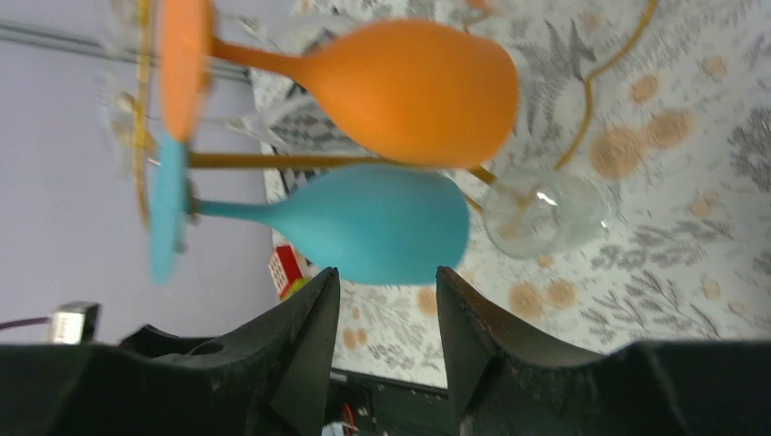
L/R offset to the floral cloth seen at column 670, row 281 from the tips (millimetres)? right: 229
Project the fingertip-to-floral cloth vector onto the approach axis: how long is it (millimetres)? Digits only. 84
